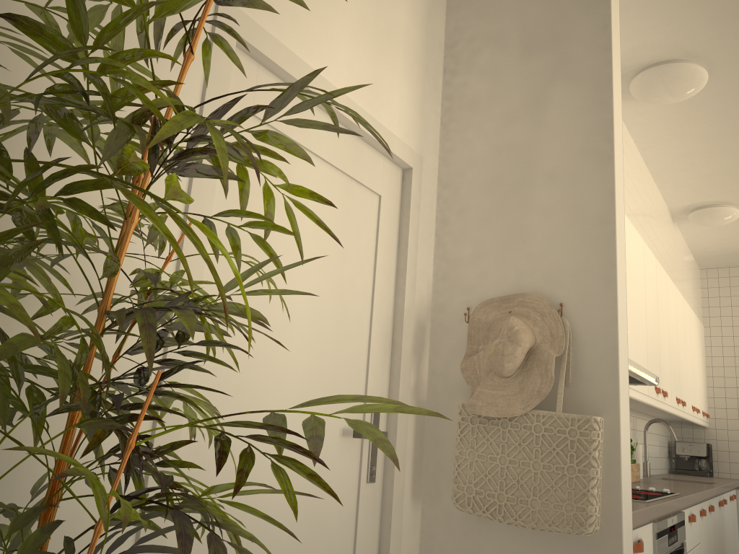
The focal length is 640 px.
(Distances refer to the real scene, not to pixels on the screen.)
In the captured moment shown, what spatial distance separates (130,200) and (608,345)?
165 cm

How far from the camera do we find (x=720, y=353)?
6.06 m

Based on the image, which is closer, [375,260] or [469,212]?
[375,260]

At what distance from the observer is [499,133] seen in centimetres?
221

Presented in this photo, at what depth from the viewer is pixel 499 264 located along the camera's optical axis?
2.09 meters

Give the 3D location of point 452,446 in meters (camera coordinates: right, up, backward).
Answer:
(0.26, -0.55, -2.02)

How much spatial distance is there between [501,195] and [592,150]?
31 centimetres

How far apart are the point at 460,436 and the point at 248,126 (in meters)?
1.09

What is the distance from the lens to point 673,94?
10.2 feet

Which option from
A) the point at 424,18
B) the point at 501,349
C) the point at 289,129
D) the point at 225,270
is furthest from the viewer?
the point at 424,18

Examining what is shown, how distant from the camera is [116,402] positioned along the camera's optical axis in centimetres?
62

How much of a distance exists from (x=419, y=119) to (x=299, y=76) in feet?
2.19

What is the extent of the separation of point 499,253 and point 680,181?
285 cm

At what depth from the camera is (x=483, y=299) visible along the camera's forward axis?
6.85 ft

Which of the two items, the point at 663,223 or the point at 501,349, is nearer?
the point at 501,349

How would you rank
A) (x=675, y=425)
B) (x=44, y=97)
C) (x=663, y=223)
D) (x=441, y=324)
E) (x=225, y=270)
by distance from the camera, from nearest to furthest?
(x=44, y=97)
(x=225, y=270)
(x=441, y=324)
(x=663, y=223)
(x=675, y=425)

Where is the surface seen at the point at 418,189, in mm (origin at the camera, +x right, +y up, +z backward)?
(167, 280, -2160)

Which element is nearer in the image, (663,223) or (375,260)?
(375,260)

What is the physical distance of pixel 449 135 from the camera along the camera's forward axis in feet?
7.61

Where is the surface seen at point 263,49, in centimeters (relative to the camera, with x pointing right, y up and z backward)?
(-25, 54, -154)

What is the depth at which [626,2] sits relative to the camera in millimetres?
2643

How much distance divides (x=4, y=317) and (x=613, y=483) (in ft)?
5.02

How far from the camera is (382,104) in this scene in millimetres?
2013
